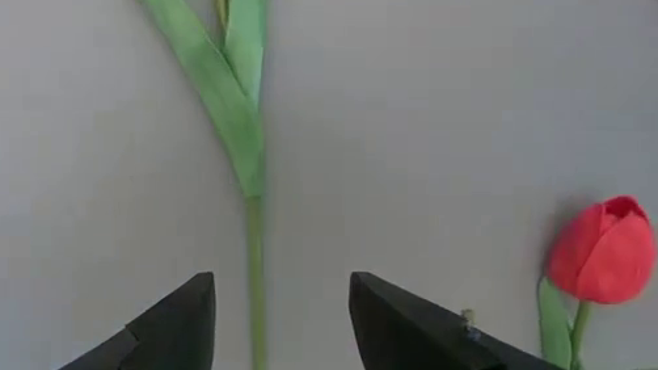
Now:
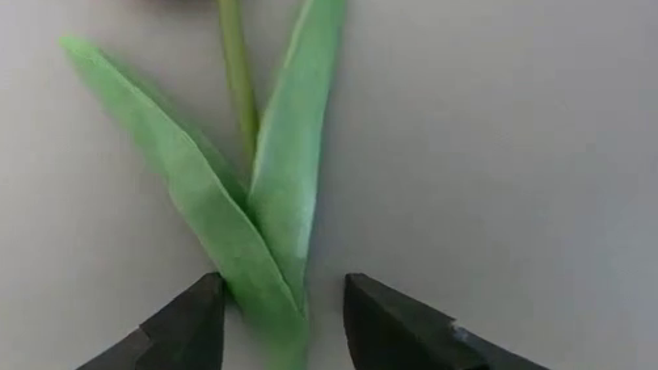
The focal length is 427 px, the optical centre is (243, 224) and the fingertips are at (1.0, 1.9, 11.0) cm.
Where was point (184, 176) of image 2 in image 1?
[185, 35]
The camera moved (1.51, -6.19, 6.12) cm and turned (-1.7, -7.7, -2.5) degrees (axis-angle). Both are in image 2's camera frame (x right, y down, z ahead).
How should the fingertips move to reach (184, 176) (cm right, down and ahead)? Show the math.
In image 1: (185, 35)
Lens distortion: small
With the camera's turn undone = (185, 35) rotated by (1.7, 7.7, 2.5) degrees = (251, 20)
Shift in y = 20 - 176 = -156 px
Pixels from centre = 20 - 224 = -204 px
Depth = (focal length × move down - pixels from centre × move ahead) / shift = (427 × (-6.19) - (-204) × 6.12) / (-156) = (-2643.13 - (-1248.48)) / (-156) = -1394.65 / (-156) = 8.9 cm
Right of the camera = (x - centre x) × depth / focal length = (184 - 243) × 8.9 / 427 = -1.2 cm
Down from the camera = (y - centre y) × depth / focal length = (176 - 224) × 8.9 / 427 = -1.0 cm
Offset = (right, down, depth) - fingertips = (-1.2, -1.0, 8.9) - (1.0, 1.9, 11.0) = (-2.2, -2.9, -2.1) cm
Between the fingers? no
